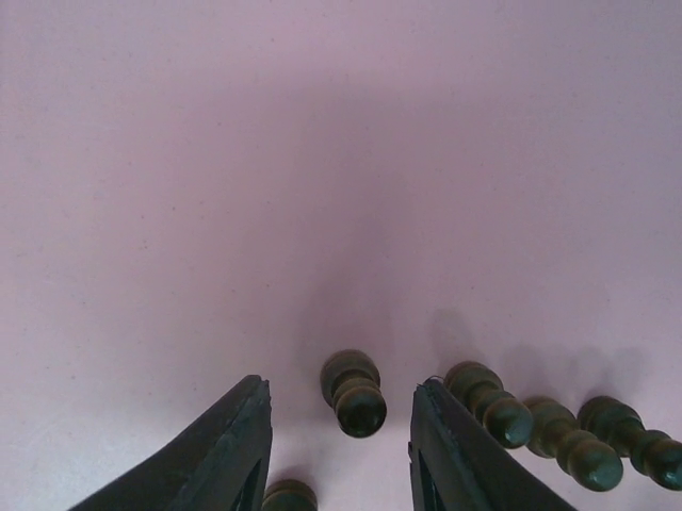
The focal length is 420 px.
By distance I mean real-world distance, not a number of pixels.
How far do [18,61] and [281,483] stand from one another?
12.9cm

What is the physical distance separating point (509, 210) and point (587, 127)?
33 millimetres

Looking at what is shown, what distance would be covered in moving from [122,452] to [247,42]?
0.11 metres

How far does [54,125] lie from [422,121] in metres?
0.10

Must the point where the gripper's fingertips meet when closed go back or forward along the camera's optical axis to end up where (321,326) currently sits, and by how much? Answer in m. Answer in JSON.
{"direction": "forward", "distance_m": 0.018}

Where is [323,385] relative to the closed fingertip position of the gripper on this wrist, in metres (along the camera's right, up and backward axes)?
(-0.006, -0.001, -0.014)

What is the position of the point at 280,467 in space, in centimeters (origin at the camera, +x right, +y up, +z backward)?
(-1.7, -5.8, -11.3)

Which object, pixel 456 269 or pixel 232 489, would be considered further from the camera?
pixel 456 269

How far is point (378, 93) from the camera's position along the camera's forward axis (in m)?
0.11

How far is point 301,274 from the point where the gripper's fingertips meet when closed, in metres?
0.04

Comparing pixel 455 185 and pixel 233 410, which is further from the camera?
pixel 455 185

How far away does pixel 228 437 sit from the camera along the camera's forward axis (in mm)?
64

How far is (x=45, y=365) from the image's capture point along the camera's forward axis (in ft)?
0.35

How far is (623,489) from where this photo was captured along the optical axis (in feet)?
0.40

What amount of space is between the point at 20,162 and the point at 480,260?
4.84 inches

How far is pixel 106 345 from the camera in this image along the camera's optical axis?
108 millimetres

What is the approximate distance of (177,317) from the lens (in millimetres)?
109

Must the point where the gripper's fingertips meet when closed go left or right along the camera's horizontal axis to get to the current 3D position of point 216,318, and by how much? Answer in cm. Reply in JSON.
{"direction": "left", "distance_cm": 3.4}

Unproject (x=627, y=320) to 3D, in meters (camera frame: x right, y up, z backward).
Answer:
(0.084, -0.019, -0.121)

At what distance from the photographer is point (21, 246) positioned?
10.5 centimetres

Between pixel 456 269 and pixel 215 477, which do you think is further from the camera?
pixel 456 269

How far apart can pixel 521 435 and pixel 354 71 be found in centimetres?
9.9

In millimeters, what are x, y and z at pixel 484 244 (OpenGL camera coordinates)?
(40, 3, -116)

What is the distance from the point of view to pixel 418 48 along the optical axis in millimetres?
113

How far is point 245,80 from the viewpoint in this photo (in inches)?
4.30
